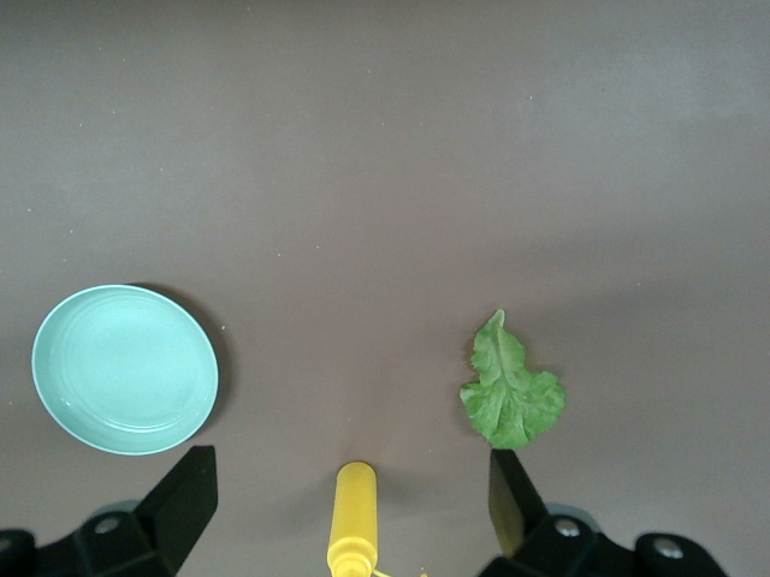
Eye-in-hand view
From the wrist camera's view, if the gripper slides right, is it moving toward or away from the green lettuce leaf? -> toward
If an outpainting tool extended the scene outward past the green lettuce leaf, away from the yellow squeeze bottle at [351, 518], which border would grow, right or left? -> right
